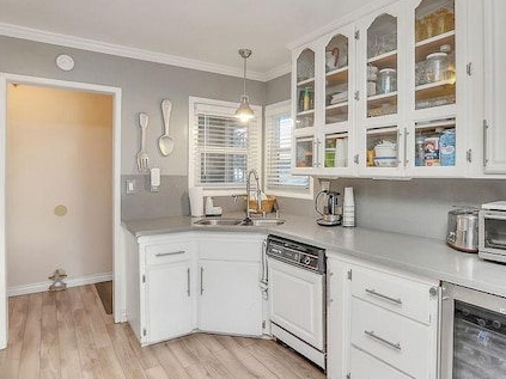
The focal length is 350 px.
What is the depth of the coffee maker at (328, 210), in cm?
283.8
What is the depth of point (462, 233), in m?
1.89
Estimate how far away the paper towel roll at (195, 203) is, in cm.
332.0
